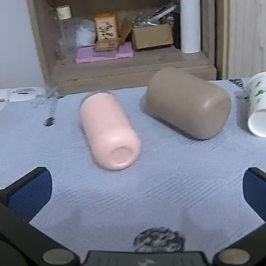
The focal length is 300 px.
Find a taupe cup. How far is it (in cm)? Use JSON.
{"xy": [189, 103], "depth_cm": 38.6}
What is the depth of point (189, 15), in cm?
83.9
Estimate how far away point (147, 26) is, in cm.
93.5
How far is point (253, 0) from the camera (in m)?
0.699
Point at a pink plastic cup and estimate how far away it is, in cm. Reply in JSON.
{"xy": [109, 131], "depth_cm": 35.1}
